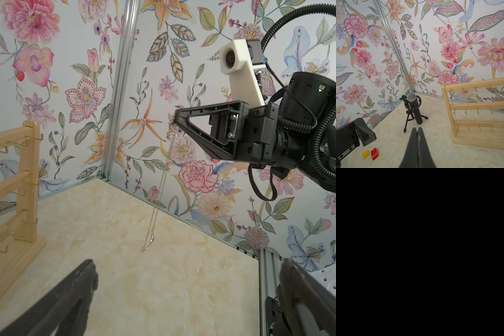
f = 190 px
the spot at 283,116 distance to camera - 0.238 meters
camera depth of the spot at 111,148 - 0.886 meters
depth gap the spot at 277,234 vs the spot at 107,263 - 0.162 meters
the spot at 283,116 ↔ the spot at 111,148 distance - 0.765 meters
larger camera distance the spot at 238,28 or the spot at 234,195 - The spot at 234,195
